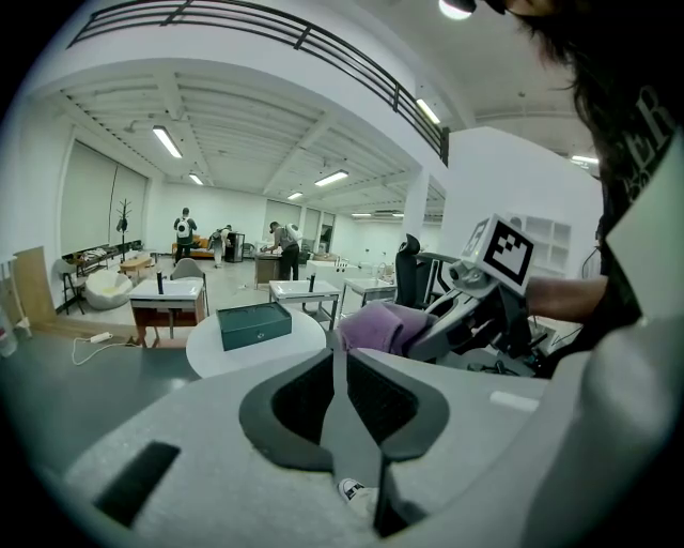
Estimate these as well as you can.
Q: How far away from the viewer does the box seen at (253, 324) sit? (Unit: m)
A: 0.47 metres
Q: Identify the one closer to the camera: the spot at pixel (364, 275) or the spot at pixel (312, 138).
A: the spot at pixel (312, 138)
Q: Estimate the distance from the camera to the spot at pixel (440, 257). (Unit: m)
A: 1.55 metres
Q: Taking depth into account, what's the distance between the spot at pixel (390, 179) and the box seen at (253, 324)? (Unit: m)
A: 3.63 metres
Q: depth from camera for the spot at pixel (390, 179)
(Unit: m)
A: 3.11 metres
